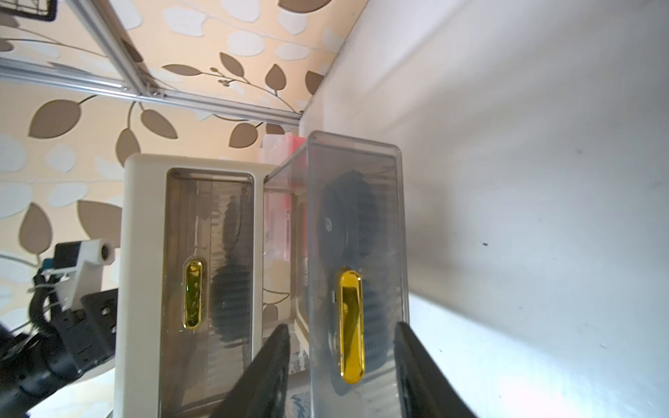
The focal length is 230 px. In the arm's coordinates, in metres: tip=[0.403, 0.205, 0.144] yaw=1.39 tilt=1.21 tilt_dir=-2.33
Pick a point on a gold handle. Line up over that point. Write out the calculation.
Gold handle: pixel (351, 326)
Spot straight below the gripper: (529, 299)
Offset right in the image ≈ -0.019 m
Offset up in the image ≈ -0.005 m
Image right, in the arm's axes = (cos(yaw), sin(yaw)) = (cos(1.39), sin(1.39)) = (0.180, 0.984)
Image up, in the arm's axes = (-sin(yaw), cos(yaw)) = (-0.984, 0.180)
Move = offset right * image right + offset up * image up = -0.019 * (0.180, 0.984) + (-0.005) * (-0.984, 0.180) = (0.002, -0.020) m
New position = tip + move = (0.403, 0.205) + (0.002, -0.020) = (0.405, 0.185) m
Length of the move = sqrt(0.002^2 + (-0.020)^2) = 0.02010 m
Lined up already (within 0.02 m)? 0.02010 >= 0.02, so no
